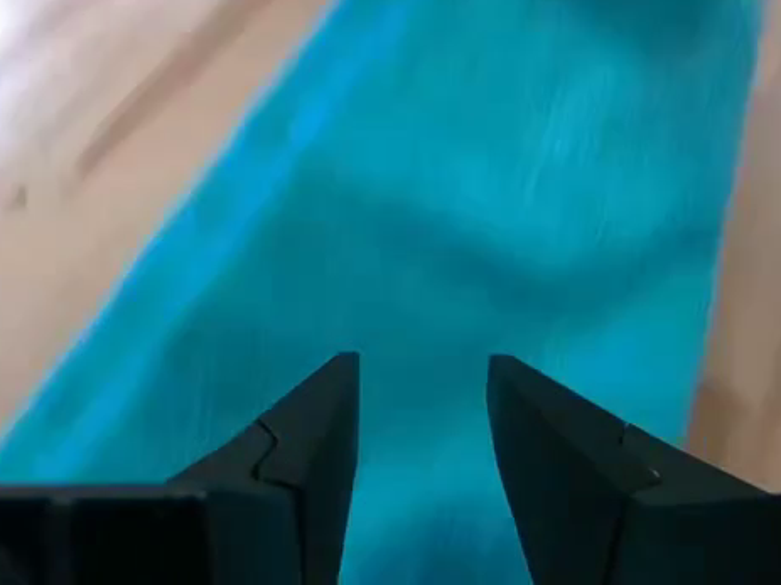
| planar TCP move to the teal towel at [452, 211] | right 11 millimeters, up 19 millimeters |
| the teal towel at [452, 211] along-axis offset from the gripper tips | 71 millimeters |
